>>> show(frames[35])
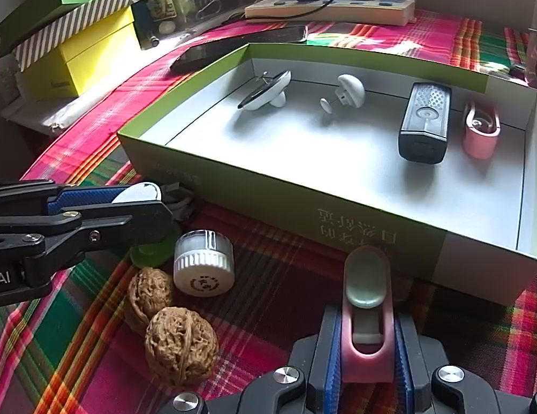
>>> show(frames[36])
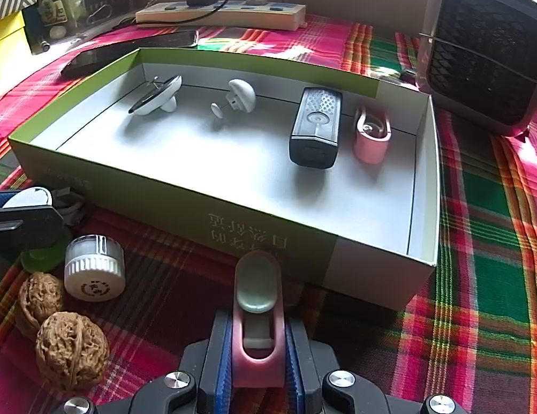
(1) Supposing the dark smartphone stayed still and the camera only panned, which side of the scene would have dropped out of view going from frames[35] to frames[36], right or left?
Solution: left
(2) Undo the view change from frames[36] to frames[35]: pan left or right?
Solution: right
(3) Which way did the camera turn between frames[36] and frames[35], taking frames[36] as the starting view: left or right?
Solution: left
